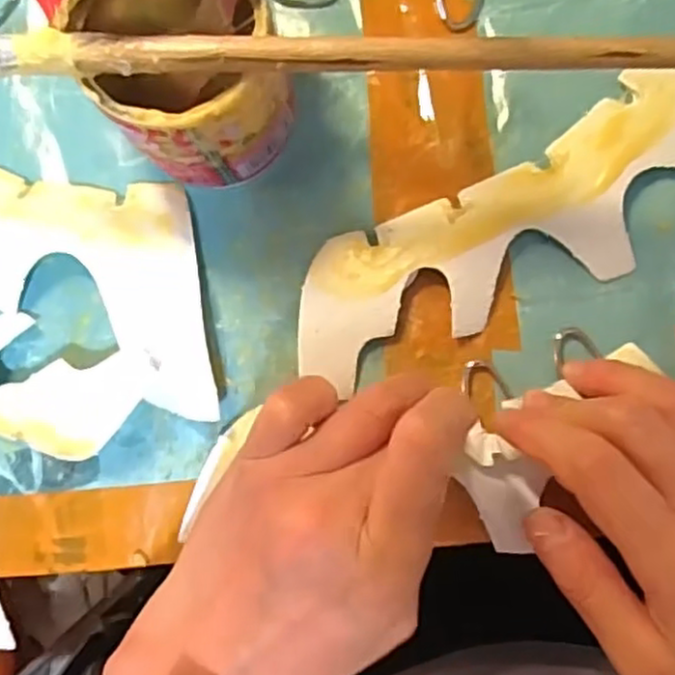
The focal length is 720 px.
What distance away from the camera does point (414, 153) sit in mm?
286

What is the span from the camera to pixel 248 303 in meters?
0.29

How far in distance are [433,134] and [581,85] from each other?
0.198 feet

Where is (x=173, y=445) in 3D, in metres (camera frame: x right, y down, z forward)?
(-0.066, 0.043, 0.288)

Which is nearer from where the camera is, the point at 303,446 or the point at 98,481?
the point at 303,446

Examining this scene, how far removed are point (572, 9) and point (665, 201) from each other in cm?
8.4

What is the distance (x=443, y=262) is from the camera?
273 mm

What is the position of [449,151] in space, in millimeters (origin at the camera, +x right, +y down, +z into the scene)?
(44, -74, 285)

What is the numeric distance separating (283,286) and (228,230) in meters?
0.03

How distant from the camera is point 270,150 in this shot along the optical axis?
0.27 meters

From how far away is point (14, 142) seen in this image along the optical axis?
0.965 feet

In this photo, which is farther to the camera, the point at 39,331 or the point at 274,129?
the point at 39,331

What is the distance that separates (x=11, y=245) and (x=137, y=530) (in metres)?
0.12

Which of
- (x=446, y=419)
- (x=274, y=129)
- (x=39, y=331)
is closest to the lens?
(x=446, y=419)

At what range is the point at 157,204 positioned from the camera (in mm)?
282

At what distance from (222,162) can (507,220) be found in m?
0.11

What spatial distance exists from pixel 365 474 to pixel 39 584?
325mm

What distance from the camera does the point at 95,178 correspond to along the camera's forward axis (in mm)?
297

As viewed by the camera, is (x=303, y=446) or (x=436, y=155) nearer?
(x=303, y=446)

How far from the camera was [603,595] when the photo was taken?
235 millimetres

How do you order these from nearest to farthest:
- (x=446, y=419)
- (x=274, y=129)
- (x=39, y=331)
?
1. (x=446, y=419)
2. (x=274, y=129)
3. (x=39, y=331)

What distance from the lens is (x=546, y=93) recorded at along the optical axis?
28.4 cm

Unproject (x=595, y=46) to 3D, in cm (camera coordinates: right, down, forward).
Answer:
(7.4, -8.4, 20.7)
